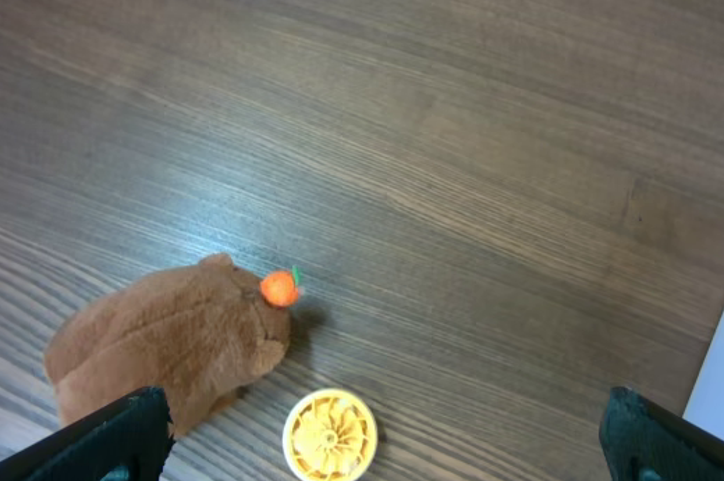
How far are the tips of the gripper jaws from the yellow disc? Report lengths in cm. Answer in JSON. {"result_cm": 16.6}
